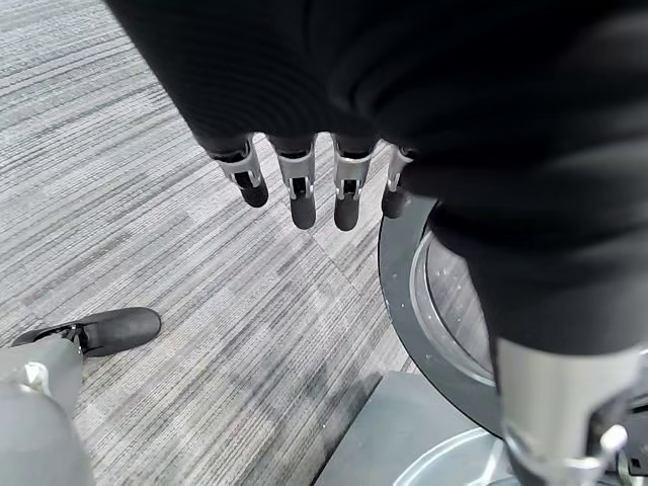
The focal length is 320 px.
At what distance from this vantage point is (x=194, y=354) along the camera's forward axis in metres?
0.52

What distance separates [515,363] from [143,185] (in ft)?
1.94

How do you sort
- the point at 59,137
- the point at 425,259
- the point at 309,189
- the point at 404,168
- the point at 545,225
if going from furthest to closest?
1. the point at 59,137
2. the point at 425,259
3. the point at 309,189
4. the point at 404,168
5. the point at 545,225

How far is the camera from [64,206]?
465 millimetres

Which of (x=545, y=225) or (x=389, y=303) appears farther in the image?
(x=389, y=303)

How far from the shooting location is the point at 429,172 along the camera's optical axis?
0.06 metres

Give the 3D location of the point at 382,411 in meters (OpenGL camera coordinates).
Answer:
(0.094, -0.277, -0.583)

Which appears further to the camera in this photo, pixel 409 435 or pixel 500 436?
pixel 409 435

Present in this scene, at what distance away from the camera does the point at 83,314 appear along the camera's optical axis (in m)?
0.45

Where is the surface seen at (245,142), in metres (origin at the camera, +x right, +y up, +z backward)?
(-0.026, 0.037, -0.097)

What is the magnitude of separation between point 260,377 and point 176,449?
0.519 ft

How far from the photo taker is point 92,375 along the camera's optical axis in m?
0.45

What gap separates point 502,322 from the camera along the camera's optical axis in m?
0.07

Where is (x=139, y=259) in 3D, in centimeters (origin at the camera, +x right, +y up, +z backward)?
(-30.3, 0.2, -50.2)

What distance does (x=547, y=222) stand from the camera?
52mm

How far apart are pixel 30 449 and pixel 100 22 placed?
65.5cm

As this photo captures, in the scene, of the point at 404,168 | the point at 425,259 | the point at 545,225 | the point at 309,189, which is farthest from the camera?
the point at 425,259

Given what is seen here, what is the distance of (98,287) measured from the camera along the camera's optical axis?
0.47 m

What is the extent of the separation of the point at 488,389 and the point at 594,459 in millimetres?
363

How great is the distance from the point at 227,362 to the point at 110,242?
0.27m

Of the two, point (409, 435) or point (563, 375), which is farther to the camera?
point (409, 435)

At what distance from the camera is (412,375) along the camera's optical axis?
609mm

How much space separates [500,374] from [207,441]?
0.55 metres
